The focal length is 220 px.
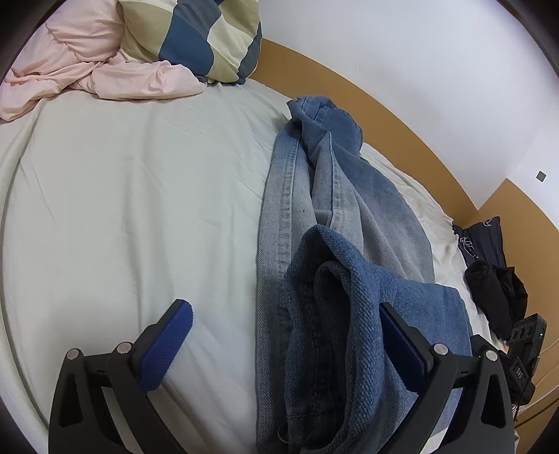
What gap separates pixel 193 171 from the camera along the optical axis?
0.608 ft

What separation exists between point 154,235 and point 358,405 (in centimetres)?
14.5

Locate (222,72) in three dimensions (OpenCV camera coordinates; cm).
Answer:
(-15.5, -44.5, 43.1)

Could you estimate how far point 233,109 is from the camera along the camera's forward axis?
1.191ft

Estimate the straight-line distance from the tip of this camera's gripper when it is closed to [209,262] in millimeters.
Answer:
50

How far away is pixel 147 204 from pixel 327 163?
8.50 inches

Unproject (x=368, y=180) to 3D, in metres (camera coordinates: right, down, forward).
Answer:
(0.144, -0.097, 0.322)

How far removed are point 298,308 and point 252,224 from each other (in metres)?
0.086

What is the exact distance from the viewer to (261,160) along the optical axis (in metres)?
0.264

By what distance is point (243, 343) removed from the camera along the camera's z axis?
0.363ft

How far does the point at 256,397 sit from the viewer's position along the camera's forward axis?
92mm

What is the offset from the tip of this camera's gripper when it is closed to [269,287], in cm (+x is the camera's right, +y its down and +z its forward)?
(-0.7, -0.3, 0.7)

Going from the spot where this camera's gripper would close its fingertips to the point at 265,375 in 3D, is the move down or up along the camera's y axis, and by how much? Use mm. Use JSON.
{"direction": "down", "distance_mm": 41}

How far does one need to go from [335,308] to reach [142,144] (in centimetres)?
22.8

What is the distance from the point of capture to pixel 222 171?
0.207 metres

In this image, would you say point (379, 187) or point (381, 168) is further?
point (381, 168)

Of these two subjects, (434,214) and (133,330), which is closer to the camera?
(133,330)

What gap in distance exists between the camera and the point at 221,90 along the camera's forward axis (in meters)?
0.426

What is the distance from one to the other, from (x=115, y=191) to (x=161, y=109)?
0.676 feet

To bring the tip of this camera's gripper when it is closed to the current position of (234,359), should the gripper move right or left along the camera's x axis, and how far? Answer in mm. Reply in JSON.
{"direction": "left", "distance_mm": 25}

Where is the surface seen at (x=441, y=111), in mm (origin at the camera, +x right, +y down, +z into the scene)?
(757, -603, 660)

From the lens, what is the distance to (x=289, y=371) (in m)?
0.099

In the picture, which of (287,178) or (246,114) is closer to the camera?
(287,178)

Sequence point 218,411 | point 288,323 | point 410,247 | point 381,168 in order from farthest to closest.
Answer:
point 381,168 → point 410,247 → point 288,323 → point 218,411

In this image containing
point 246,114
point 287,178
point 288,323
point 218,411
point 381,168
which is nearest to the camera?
point 218,411

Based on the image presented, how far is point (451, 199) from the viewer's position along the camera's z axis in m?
0.910

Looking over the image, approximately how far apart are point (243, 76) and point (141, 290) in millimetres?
754
